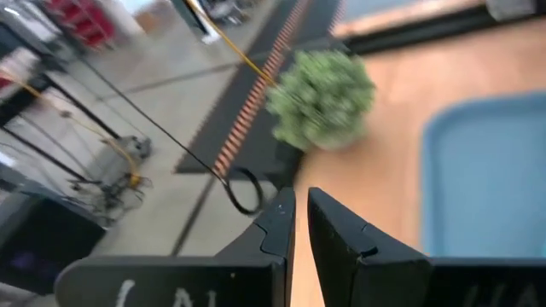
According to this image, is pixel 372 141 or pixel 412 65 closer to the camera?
pixel 372 141

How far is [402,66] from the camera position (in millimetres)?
501

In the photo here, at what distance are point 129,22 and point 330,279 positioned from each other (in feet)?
21.298

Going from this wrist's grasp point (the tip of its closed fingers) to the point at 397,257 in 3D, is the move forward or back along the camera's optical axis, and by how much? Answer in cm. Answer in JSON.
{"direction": "back", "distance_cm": 5.3}

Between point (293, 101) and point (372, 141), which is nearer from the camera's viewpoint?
point (293, 101)

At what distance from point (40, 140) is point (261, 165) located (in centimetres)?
276.9

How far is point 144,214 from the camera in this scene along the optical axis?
1.993 m

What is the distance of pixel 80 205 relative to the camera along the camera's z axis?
6.815 ft

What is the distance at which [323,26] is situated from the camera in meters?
2.585

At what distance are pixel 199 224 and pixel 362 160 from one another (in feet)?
4.838

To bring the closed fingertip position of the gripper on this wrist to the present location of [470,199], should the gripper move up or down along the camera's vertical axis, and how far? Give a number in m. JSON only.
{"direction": "down", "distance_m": 0.029}

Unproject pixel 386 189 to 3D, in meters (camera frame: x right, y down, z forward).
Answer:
(0.145, 0.043, 0.361)

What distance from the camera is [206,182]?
191.3 centimetres

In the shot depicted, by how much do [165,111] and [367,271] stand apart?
3.169m

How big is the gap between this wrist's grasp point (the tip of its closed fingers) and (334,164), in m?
0.326

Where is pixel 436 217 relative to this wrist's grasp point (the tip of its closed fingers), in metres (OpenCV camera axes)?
(0.167, 0.048, 0.192)

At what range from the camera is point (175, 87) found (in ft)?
10.625

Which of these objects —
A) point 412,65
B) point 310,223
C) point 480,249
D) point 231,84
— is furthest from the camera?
point 231,84

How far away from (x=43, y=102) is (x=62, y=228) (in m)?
1.151

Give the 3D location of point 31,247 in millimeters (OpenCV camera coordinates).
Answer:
(-1468, 551, 1652)

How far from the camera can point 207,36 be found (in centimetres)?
386.1

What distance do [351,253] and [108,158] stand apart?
2.952m

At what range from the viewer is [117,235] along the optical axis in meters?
1.968

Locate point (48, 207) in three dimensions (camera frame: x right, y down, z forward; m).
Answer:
(-1.435, 0.323, 1.728)

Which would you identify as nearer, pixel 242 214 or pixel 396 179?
pixel 396 179

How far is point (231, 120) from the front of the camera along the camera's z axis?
2.236 m

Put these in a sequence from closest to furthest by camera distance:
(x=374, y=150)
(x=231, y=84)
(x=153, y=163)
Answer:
(x=374, y=150), (x=153, y=163), (x=231, y=84)
